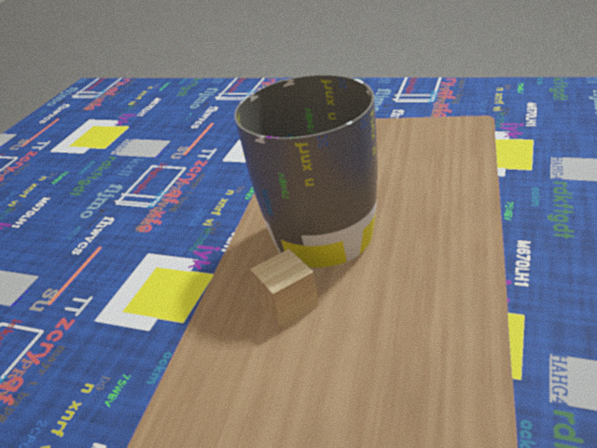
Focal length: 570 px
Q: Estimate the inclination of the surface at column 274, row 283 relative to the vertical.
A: 90°
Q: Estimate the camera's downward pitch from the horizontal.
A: 36°
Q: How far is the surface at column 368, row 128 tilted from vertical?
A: 0°
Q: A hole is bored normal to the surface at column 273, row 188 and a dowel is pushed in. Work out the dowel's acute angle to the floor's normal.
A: 88°
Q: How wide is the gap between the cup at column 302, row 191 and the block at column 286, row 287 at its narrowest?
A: 12 mm
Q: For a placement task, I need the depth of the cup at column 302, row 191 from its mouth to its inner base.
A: 106 mm
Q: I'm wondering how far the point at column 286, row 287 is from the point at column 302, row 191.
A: 62 mm
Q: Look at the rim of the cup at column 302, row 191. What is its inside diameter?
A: 90 mm
